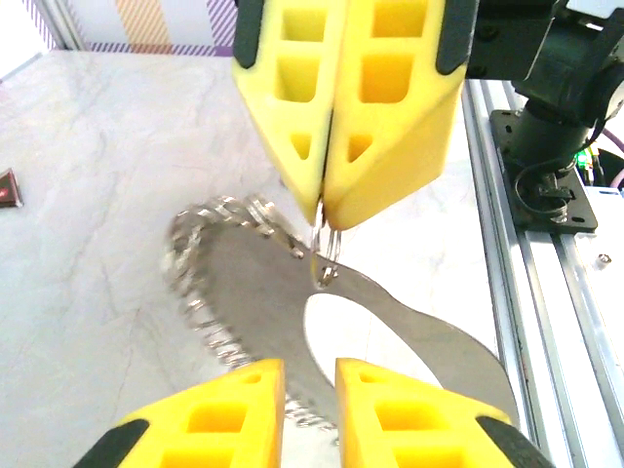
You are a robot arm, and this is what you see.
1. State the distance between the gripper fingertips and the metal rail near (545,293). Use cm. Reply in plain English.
Measured at the fingertips, my distance to the metal rail near (545,293) is 28.6cm.
